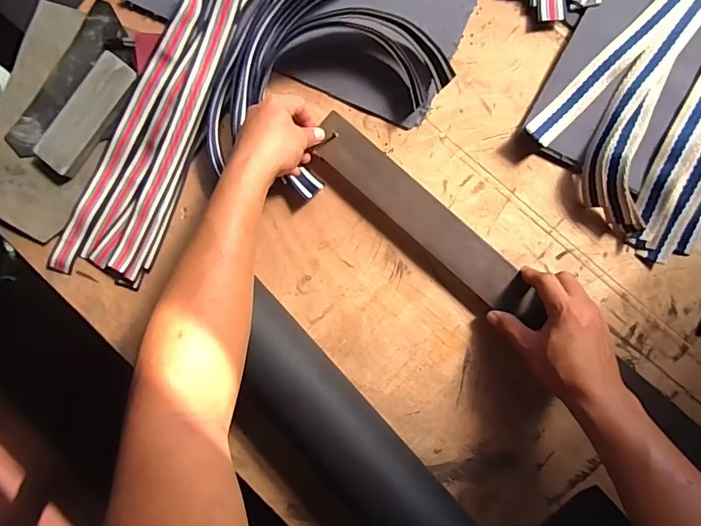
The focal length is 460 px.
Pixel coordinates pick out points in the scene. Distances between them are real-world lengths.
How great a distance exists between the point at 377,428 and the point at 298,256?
0.204m

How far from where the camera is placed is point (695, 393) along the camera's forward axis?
0.475 m

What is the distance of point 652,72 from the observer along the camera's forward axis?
0.473 metres

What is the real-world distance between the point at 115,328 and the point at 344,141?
1.143 feet

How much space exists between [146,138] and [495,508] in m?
0.571

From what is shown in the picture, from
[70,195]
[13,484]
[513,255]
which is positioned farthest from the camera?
[13,484]

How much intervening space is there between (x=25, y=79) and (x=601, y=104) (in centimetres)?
66.4

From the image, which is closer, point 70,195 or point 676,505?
point 676,505

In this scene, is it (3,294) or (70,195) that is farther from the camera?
(3,294)

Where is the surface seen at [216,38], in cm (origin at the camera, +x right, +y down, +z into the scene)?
(-15.0, -25.1, 51.8)

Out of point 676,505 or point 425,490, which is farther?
point 425,490

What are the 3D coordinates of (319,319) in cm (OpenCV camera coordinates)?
(-3.5, 6.4, 52.5)

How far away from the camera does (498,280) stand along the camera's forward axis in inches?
18.93

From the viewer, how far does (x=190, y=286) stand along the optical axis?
37.1 centimetres

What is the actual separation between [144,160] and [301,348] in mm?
297

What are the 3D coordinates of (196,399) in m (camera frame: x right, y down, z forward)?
(-0.111, 0.099, 0.334)

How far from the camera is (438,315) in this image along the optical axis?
0.508 metres

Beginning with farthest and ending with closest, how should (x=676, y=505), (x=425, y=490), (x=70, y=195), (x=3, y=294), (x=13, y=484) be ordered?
(x=3, y=294) > (x=13, y=484) > (x=70, y=195) > (x=425, y=490) > (x=676, y=505)

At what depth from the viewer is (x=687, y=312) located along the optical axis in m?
0.474

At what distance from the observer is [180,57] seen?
526mm

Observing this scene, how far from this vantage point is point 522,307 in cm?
48.0

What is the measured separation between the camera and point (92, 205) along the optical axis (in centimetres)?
55.2

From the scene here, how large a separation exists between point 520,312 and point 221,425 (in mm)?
309
